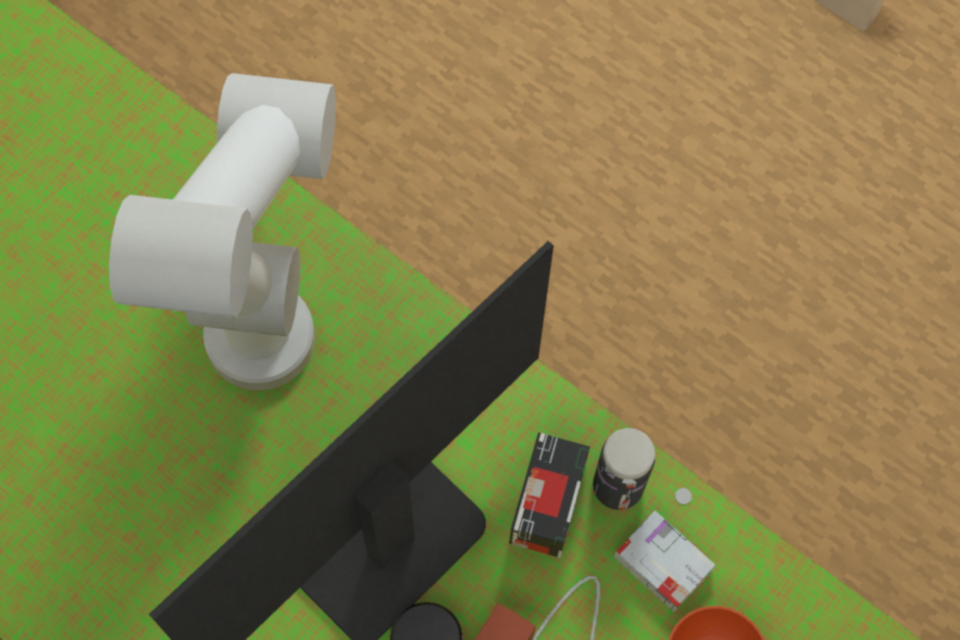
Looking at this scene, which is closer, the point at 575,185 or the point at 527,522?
the point at 527,522

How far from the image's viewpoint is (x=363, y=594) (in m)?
1.946

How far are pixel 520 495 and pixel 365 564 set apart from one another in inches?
8.13

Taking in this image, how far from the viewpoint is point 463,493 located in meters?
1.995

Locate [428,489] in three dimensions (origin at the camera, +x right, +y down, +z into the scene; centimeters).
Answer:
(-6.3, 20.7, 199.5)

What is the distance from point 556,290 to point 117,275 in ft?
4.754

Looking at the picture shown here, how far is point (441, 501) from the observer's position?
1.989m

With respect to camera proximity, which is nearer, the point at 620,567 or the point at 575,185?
the point at 620,567

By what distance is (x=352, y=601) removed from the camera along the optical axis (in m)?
1.943

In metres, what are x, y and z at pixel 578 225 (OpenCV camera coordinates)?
(0.177, -0.170, 2.937)

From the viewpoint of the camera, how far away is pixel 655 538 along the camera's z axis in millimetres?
1955

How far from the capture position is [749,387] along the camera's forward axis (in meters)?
2.828

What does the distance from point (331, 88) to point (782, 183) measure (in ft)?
4.510

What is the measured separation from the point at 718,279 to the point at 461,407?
1.196 meters

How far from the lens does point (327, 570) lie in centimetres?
195.6

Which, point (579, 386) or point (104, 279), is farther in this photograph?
point (579, 386)

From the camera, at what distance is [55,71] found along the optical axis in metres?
2.213
